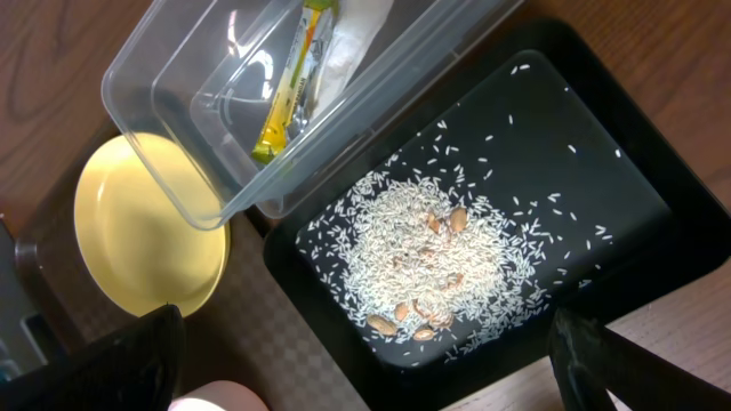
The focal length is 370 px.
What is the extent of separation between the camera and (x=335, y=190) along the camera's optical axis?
31.4 cm

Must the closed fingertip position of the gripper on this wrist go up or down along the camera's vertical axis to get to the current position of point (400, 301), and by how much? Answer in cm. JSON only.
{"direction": "down", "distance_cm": 4.7}

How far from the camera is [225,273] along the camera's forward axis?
360mm

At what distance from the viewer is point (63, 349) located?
0.424m

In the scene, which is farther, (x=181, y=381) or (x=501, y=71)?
(x=181, y=381)

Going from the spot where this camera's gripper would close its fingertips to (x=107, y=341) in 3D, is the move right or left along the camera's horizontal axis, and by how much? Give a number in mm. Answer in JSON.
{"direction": "left", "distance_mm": 50}

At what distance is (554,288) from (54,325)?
1.742 feet

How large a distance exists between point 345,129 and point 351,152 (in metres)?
0.037

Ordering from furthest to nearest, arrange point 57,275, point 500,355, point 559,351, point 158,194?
point 57,275 → point 158,194 → point 500,355 → point 559,351

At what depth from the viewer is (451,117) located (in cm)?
28.0

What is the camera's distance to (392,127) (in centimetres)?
29.4

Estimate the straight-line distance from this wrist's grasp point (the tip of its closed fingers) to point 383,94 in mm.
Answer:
202

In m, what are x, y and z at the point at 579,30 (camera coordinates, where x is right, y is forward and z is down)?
(0.147, 0.248, -0.117)

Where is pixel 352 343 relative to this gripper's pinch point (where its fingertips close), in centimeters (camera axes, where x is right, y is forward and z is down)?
(-0.8, 22.9, 8.7)

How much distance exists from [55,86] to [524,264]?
0.498 m

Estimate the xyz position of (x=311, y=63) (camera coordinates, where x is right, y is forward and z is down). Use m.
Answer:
(-0.037, 0.270, -0.103)

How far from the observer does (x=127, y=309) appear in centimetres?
37.9

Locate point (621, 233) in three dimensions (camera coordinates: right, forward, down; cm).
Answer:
(18.1, 25.7, 2.1)

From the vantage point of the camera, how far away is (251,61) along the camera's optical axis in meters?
0.320

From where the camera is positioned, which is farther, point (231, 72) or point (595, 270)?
point (231, 72)

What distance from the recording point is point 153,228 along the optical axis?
0.376 m

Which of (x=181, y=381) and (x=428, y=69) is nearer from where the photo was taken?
(x=428, y=69)

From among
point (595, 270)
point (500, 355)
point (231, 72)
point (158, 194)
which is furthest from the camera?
point (158, 194)

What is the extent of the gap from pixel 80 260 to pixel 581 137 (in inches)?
20.06

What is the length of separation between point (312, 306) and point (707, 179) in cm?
30.0

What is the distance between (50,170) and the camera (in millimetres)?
413

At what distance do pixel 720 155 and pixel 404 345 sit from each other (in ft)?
0.846
